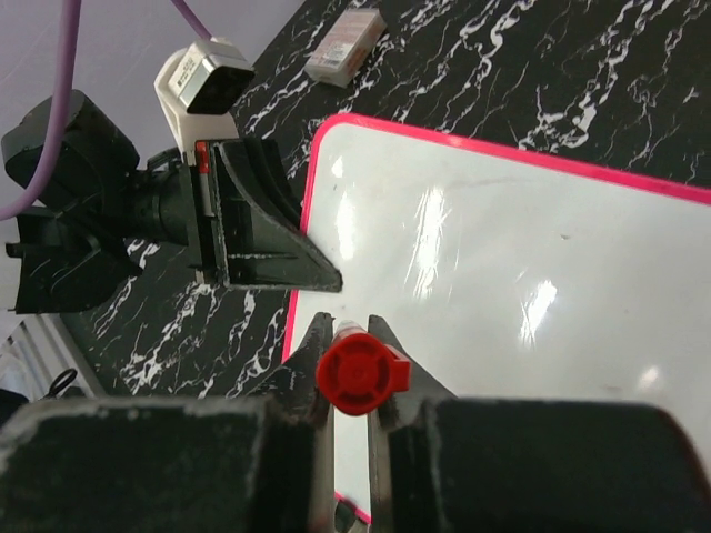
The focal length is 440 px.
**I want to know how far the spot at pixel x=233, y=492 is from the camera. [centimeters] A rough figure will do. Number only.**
3

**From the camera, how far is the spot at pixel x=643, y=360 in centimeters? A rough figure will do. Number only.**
20

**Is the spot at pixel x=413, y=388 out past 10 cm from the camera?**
nope

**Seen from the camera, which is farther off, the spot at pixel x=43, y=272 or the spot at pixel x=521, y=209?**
spot at pixel x=43, y=272

